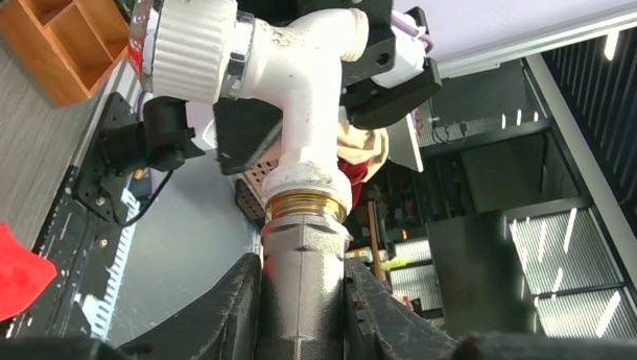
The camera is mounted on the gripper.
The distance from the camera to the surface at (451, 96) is 1.1 metres.
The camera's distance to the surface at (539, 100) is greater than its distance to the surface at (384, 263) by 1.4 metres.
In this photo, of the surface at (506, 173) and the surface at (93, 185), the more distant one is the surface at (506, 173).
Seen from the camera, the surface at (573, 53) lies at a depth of 4.4 metres.
